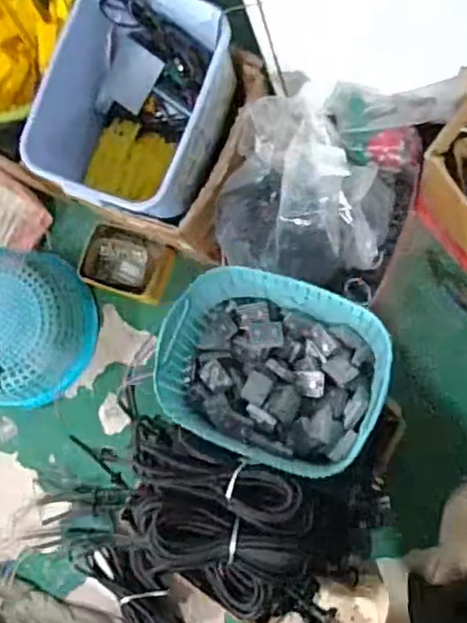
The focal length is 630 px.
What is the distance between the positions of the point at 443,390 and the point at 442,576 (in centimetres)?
32.5

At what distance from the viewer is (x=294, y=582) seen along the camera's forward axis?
0.875 meters

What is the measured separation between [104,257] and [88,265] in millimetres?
34

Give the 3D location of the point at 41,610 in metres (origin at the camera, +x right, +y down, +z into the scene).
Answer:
(-0.351, 0.550, 1.197)

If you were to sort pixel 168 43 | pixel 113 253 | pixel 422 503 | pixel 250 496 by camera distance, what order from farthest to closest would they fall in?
pixel 113 253
pixel 422 503
pixel 168 43
pixel 250 496

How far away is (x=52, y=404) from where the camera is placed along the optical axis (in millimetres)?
1250

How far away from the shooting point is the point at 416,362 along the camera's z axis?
112.8 centimetres

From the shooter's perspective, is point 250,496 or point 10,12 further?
point 10,12

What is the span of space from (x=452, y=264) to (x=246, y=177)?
0.417 meters

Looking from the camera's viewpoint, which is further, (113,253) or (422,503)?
(113,253)

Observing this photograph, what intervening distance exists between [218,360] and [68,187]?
32.6 cm

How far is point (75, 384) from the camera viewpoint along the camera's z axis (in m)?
1.252

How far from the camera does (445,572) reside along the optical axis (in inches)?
37.08

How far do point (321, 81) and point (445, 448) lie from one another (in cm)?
66.8

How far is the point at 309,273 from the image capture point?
0.934m

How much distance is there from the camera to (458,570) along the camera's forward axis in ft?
3.070

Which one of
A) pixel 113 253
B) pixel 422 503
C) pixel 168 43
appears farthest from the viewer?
pixel 113 253

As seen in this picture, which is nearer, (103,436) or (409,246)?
(409,246)

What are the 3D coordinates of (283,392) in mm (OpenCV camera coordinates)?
(69, 112, 871)

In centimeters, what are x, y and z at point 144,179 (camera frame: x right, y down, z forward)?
(-14.7, -22.2, 109.0)

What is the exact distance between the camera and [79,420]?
125.5 centimetres

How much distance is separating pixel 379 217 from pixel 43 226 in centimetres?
68.2

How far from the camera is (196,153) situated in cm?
99.0
